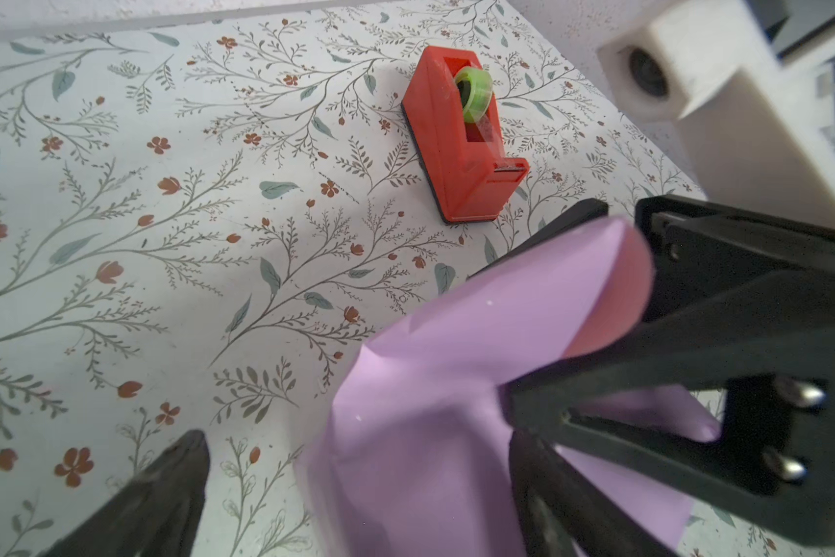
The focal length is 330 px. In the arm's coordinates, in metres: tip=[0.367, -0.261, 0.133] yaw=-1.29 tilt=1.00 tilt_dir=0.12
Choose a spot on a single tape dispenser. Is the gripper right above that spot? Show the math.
Single tape dispenser: at (465, 161)
Where the gripper would land: (322, 452)
Error right in the picture ≈ 0.100 m
Error up in the picture ≈ 0.197 m
Picture right, in the arm's axes = (cos(yaw), sin(yaw)) = (cos(-1.29), sin(-1.29)) = (0.277, -0.961)
Picture up, in the arm's axes = (-sin(yaw), cos(yaw)) = (0.961, 0.277)
Move = error right × picture right + error up × picture up = 0.100 × (0.277, -0.961) + 0.197 × (0.961, 0.277) = (0.217, -0.042) m
Target = tip + move = (0.367, -0.261) + (0.217, -0.042) = (0.584, -0.303) m
Length of the move = √(0.217² + (-0.042)²) = 0.221 m
Lined up (within 0.02 m)? 0.221 ≥ 0.02, so no
